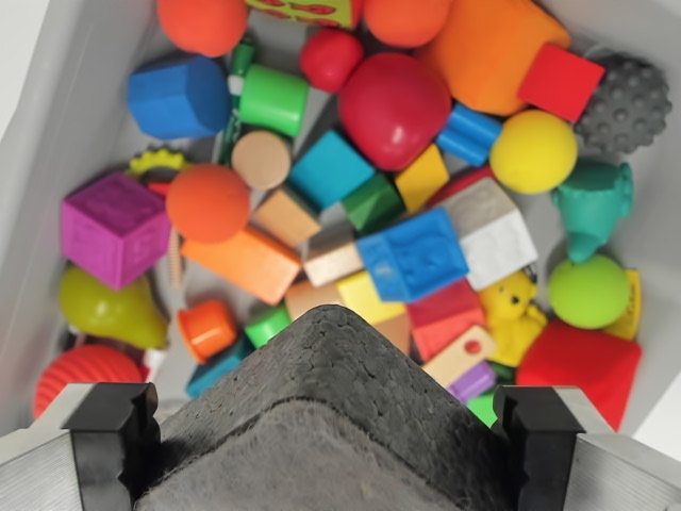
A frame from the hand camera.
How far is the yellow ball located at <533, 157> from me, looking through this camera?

The camera is 392 mm from the yellow ball located at <533, 157>.

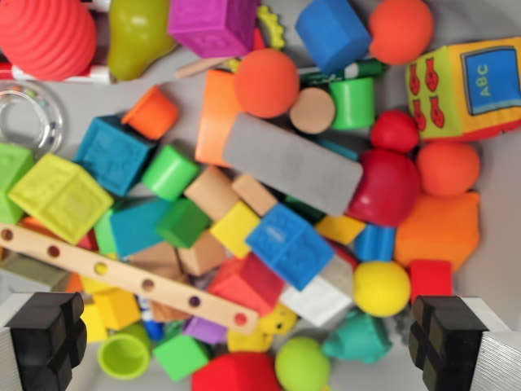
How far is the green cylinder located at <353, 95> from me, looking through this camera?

The camera is 394 mm from the green cylinder located at <353, 95>.

